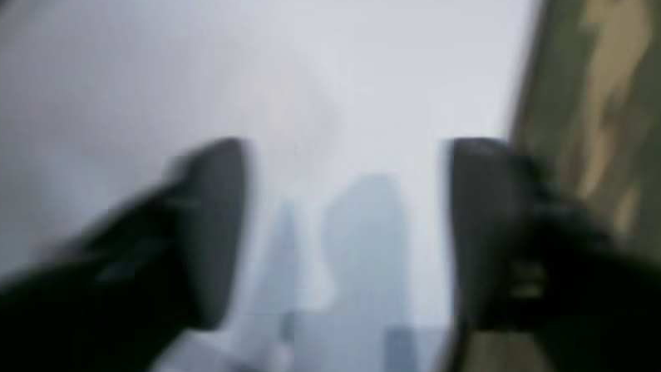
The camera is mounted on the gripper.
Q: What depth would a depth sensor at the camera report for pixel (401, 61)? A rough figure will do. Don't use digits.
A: sixteen centimetres
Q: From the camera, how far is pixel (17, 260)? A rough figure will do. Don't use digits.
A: seventeen centimetres
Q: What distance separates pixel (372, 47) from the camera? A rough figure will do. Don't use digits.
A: sixteen centimetres
